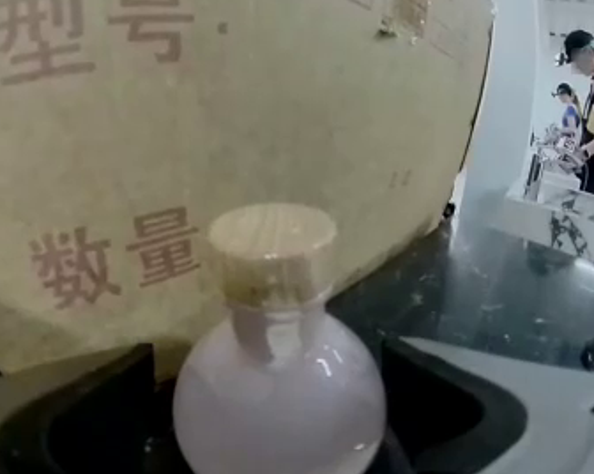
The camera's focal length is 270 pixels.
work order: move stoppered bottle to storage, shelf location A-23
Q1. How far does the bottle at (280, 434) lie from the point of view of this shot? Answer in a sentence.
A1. Along the camera's viewing axis, the bottle at (280, 434) is 69 millimetres out.

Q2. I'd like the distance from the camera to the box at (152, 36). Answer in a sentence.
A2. Looking through the camera, the box at (152, 36) is about 60 millimetres away.

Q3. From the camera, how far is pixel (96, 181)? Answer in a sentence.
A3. The z-distance from the camera to pixel (96, 181) is 69 millimetres.

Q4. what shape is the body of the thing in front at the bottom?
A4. round, like a ball

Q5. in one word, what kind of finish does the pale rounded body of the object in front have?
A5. glossy

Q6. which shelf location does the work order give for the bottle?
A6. the work order gives shelf location A-23.

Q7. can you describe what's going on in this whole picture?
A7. a pale rounded bottle with a light wooden-looking stopper sits close to the camera, in front of a big brown cardboard surface printed with chinese characters. there's a dark shiny surface to the right, and a couple of people wearing caps or headgear are in the background.

